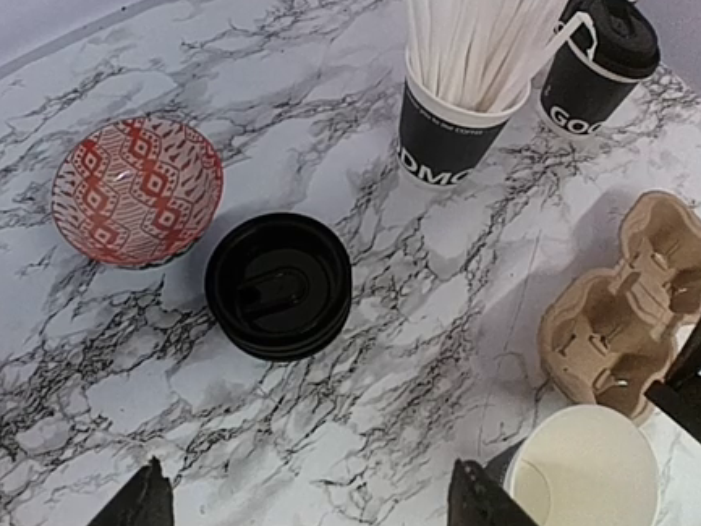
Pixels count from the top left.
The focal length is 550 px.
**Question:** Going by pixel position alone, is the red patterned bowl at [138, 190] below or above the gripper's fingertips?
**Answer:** Above

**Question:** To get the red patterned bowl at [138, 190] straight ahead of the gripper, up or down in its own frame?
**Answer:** Down

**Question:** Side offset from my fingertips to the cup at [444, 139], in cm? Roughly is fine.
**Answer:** 9 cm to the right

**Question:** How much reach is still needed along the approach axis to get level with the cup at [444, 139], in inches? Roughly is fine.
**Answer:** About 11 in

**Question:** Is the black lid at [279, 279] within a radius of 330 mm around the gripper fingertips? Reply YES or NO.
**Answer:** YES

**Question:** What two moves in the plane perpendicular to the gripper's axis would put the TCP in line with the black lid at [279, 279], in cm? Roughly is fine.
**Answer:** 2 cm to the left and 10 cm down

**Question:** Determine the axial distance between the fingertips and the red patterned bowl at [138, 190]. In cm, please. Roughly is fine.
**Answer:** About 30 cm

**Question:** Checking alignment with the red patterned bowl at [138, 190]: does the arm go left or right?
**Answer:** Left

